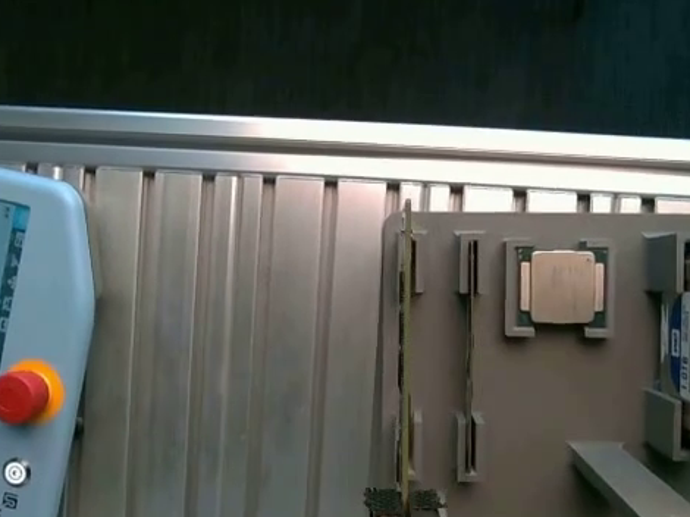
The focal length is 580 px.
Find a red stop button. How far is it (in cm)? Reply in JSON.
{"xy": [19, 394], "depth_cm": 31.6}
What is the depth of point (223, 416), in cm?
37.1
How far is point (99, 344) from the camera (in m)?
0.375
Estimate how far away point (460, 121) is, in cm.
120.7
